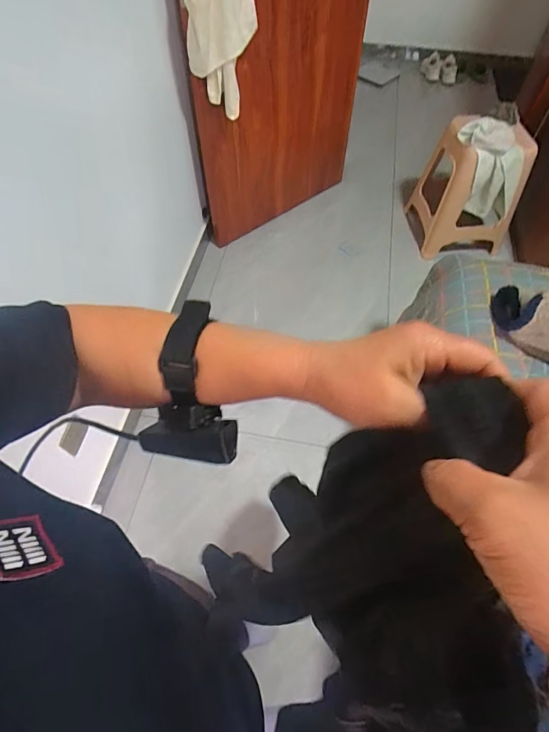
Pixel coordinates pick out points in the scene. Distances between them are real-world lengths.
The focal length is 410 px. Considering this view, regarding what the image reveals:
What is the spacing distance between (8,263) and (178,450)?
60.6 cm

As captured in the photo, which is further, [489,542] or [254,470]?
[254,470]

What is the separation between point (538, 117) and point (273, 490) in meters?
1.80

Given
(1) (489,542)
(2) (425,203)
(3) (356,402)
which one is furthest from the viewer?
(2) (425,203)

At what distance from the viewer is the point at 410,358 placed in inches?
9.19

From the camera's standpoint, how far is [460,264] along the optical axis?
107.9 centimetres

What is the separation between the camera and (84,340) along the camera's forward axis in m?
0.30

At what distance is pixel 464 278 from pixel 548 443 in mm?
969

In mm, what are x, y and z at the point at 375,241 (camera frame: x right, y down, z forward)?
(462, -571, 1877)

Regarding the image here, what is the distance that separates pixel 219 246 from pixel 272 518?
1.22 meters

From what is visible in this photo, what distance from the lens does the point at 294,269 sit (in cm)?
190.9

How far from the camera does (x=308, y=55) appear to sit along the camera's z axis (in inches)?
59.36

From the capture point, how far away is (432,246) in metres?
1.76

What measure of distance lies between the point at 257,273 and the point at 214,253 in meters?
0.22

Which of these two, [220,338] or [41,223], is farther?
[41,223]

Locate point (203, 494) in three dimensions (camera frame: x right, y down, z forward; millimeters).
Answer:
(-225, 405, 1293)

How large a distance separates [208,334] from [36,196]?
50.2cm

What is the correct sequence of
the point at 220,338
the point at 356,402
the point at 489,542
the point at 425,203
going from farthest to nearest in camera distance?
the point at 425,203, the point at 220,338, the point at 356,402, the point at 489,542

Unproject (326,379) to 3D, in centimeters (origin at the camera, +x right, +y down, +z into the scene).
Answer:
(3.1, 0.8, 24.2)

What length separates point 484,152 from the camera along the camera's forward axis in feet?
4.67

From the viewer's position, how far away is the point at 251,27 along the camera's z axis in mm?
1174

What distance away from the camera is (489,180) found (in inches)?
58.42

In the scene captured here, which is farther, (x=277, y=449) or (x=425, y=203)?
(x=425, y=203)
